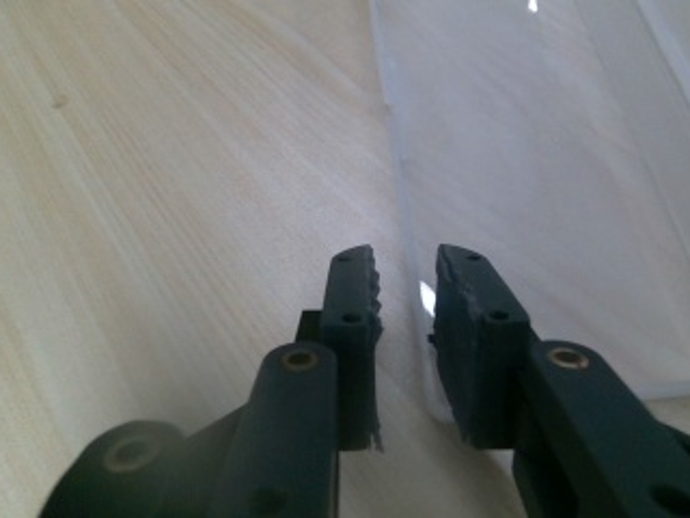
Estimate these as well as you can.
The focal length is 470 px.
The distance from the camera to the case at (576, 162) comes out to 12.7cm.
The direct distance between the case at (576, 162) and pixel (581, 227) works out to 2.1cm.
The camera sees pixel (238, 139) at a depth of 14.9cm.
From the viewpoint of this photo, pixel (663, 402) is 9.8cm away.
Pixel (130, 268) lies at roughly 13.4cm from the camera.
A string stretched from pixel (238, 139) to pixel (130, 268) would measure 5.1cm.
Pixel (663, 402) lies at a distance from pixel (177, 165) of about 14.5cm.
